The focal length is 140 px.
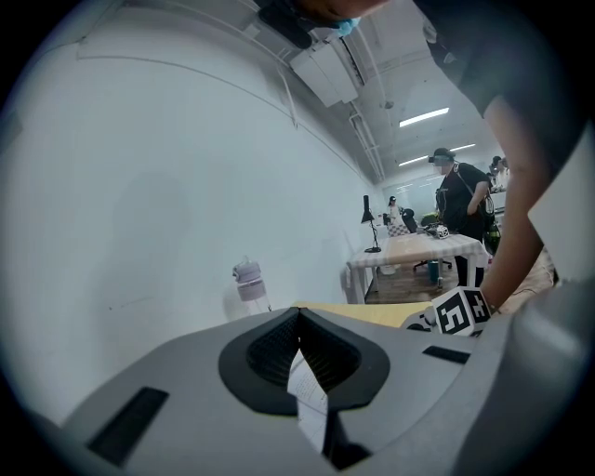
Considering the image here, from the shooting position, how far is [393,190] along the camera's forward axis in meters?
4.860

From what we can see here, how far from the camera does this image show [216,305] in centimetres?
41.9

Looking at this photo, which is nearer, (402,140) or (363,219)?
(363,219)

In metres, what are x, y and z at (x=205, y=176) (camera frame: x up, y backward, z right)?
(0.243, -0.467, -0.358)

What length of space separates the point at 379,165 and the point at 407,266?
134.33 inches

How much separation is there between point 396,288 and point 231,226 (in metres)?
2.317

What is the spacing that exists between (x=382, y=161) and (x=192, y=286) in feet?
20.110

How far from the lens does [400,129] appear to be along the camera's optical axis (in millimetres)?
2833

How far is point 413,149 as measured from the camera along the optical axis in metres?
3.679

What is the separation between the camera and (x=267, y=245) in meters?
0.648

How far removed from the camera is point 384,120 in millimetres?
2550

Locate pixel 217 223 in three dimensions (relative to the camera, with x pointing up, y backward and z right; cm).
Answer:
(5.5, -48.1, -30.0)

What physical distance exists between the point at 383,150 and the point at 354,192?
3.189 meters

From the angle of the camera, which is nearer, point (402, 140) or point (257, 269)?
point (257, 269)

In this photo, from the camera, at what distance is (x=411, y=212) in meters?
2.139

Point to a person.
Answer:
[460, 201]

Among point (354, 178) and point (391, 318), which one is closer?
point (391, 318)

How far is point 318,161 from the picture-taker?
1.329 meters
